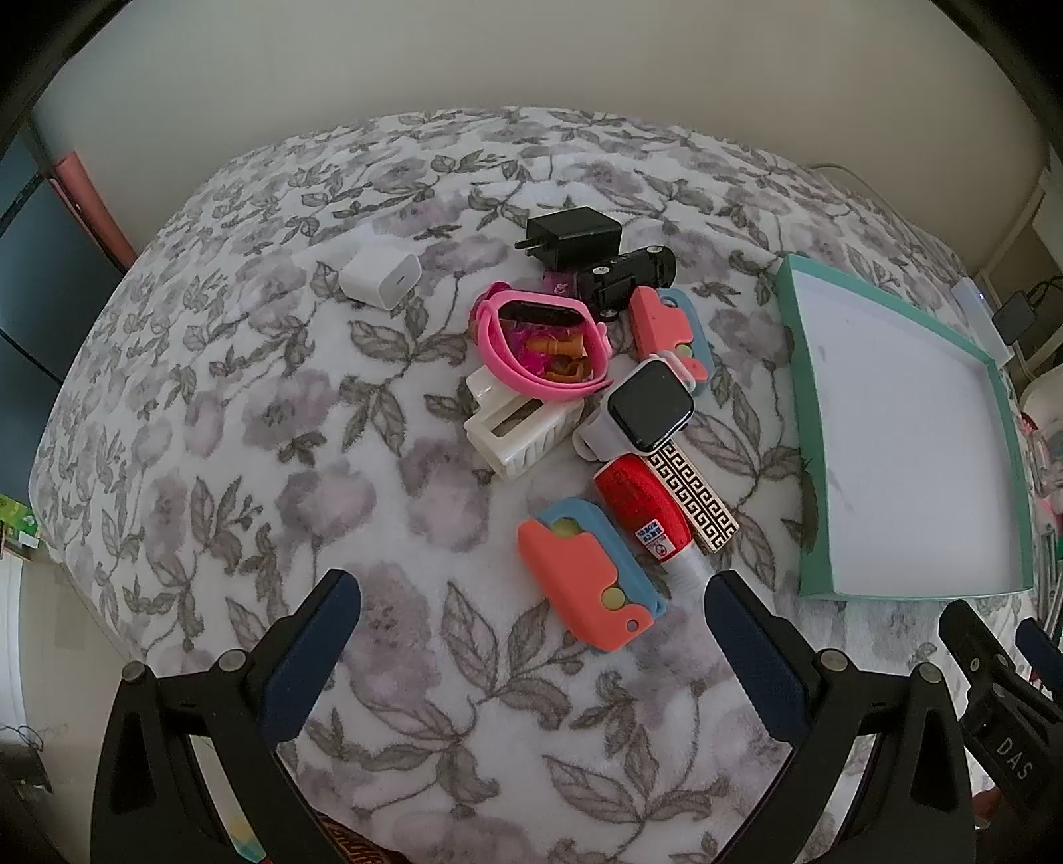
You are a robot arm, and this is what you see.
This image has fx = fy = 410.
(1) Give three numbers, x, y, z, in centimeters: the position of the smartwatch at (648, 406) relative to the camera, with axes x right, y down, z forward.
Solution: (5.0, -2.1, 16.7)
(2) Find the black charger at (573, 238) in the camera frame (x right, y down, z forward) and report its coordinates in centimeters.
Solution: (2.7, -13.2, 22.1)
